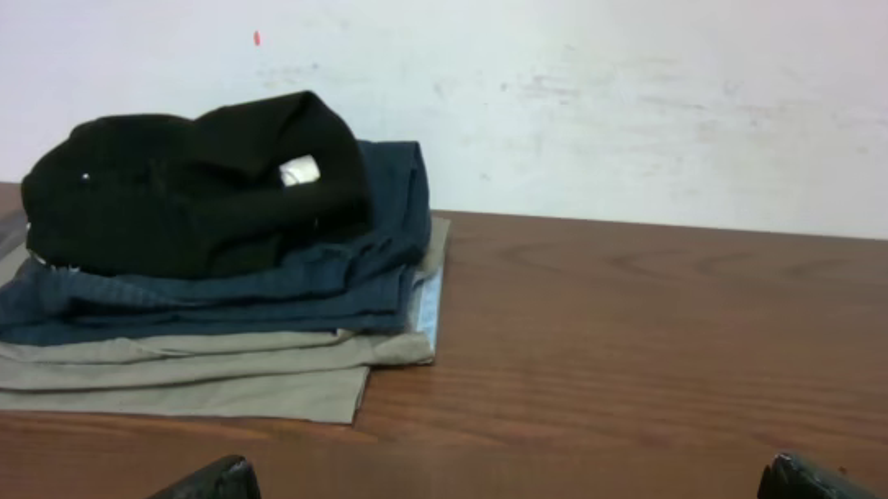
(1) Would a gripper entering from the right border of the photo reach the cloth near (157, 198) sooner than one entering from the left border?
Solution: no
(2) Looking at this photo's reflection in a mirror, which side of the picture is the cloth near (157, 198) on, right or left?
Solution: right
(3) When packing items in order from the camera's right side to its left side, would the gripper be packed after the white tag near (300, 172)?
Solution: no
